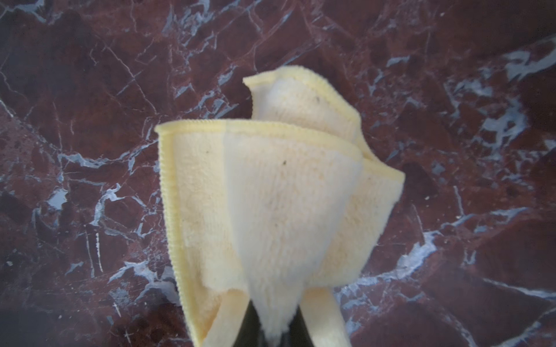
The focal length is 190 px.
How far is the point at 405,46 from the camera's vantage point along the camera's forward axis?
0.132 metres

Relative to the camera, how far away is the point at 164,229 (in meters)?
0.159

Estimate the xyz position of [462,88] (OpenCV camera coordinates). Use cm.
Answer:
(12.7, -5.3, 13.0)

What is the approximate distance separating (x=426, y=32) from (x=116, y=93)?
0.232 meters

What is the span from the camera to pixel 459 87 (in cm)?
13.0

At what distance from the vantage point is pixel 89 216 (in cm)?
16.7

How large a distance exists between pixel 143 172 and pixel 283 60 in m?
0.136

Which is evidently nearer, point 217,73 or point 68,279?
point 217,73

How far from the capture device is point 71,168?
166 mm

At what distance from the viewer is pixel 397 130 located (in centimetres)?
13.6

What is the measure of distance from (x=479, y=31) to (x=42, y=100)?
0.334 m

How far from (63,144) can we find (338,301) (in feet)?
0.835

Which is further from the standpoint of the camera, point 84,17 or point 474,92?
point 84,17

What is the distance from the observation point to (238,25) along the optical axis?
14.4 centimetres

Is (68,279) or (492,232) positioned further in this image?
(68,279)

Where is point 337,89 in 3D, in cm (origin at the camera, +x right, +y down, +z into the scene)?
(4.6, -5.6, 13.9)

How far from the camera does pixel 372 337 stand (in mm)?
145

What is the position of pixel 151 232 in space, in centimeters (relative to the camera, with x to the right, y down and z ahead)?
(-9.9, 4.4, 16.1)

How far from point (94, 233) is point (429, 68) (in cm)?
28.4

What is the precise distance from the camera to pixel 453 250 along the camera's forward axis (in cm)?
13.6

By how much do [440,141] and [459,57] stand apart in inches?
2.06
